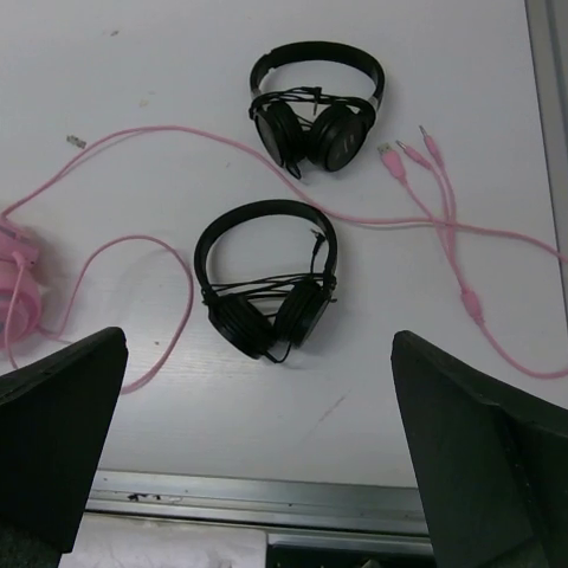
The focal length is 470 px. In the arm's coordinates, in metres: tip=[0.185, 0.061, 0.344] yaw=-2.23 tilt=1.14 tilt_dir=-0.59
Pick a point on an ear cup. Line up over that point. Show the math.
Ear cup: at (299, 314)
Going straight down, the gripper lands at: (325, 386)
Gap right in the picture: about -0.018 m
Gap up in the picture: about 0.064 m
Picture right, in the arm's axes = (cos(yaw), sin(yaw)) = (cos(-2.23), sin(-2.23)) = (-0.612, -0.790)
Picture up, in the arm's axes = (-sin(yaw), cos(yaw)) = (0.790, -0.612)
Move = gap right * picture right + gap up * picture up = -0.018 * (-0.612, -0.790) + 0.064 * (0.790, -0.612) = (0.062, -0.025) m
Target = tip + move = (0.185, 0.061) + (0.062, -0.025) = (0.247, 0.036) m
Distance to move = sqrt(0.062^2 + (-0.025)^2) = 0.067 m
Already lined up (within 0.02 m)? 0.067 >= 0.02, so no
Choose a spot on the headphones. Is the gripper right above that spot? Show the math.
Headphones: at (328, 141)
Going straight down, the gripper lands at: (325, 386)
Gap right in the picture: about 0.014 m
Gap up in the picture: about 0.243 m
Picture right, in the arm's axes = (cos(yaw), sin(yaw)) = (cos(-2.23), sin(-2.23)) = (-0.612, -0.790)
Picture up, in the arm's axes = (-sin(yaw), cos(yaw)) = (0.790, -0.612)
Move = gap right * picture right + gap up * picture up = 0.014 * (-0.612, -0.790) + 0.243 * (0.790, -0.612) = (0.183, -0.160) m
Target = tip + move = (0.185, 0.061) + (0.183, -0.160) = (0.368, -0.099) m
Distance to move = sqrt(0.183^2 + (-0.160)^2) = 0.243 m
Lined up (within 0.02 m)? 0.243 >= 0.02, so no
